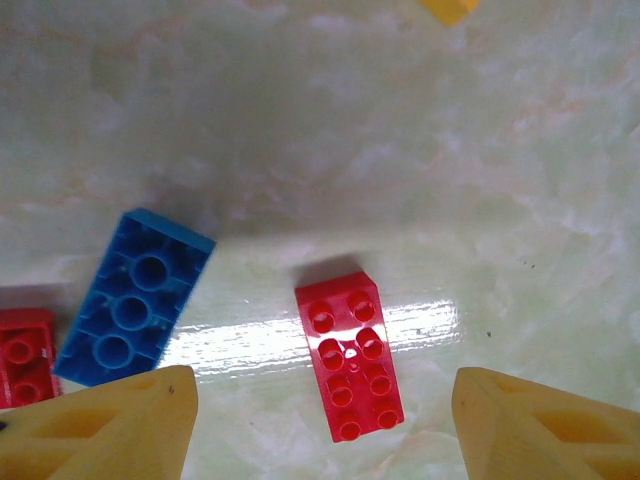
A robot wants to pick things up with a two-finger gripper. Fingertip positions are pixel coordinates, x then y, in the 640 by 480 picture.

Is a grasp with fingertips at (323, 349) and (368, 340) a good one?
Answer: No

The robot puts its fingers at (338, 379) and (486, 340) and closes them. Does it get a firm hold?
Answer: No

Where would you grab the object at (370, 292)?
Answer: [[286, 370], [407, 335]]

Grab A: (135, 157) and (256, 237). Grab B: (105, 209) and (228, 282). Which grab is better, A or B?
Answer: B

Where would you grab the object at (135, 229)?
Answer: [[76, 268], [210, 323]]

